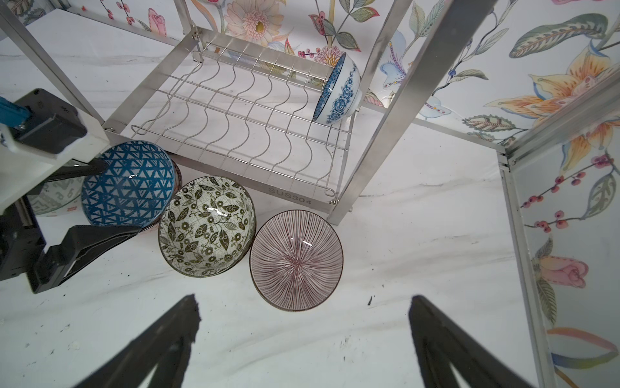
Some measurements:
### Suppose the photo fades out column by column, beginning on the right. Is the black-and-white leaf bowl seen at (206, 225) gone before the middle of the picture? Answer in JSON.
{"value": "no"}

### Someone facing the camera is told to glance toward the blue triangle bowl seen at (129, 182). With 12 o'clock straight ahead, should they glance nearer 3 o'clock or 9 o'clock? Answer in JSON.
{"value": "3 o'clock"}

